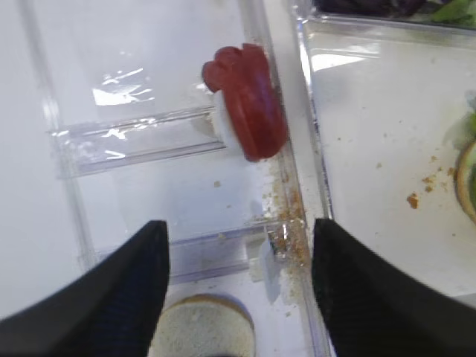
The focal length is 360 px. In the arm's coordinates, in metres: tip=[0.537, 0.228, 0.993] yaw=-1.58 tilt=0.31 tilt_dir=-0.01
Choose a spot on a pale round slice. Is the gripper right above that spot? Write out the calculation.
Pale round slice: at (204, 325)
Going straight down, the gripper lands at: (238, 183)
Gap right in the picture ≈ -0.027 m
Gap up in the picture ≈ -0.110 m
Picture right, in the arm's axes = (cos(yaw), sin(yaw)) = (cos(-1.58), sin(-1.58)) = (-0.009, -1.000)
Picture up, in the arm's axes = (-sin(yaw), cos(yaw)) = (1.000, -0.009)
Move = gap right · picture right + gap up · picture up = -0.027 · (-0.009, -1.000) + (-0.110) · (1.000, -0.009) = (-0.110, 0.028) m
New position = tip + move = (0.537, 0.228) + (-0.110, 0.028) = (0.427, 0.256) m
Distance to move = √((-0.110)² + 0.028²) = 0.114 m
Lined up (within 0.02 m)? 0.114 ≥ 0.02, so no
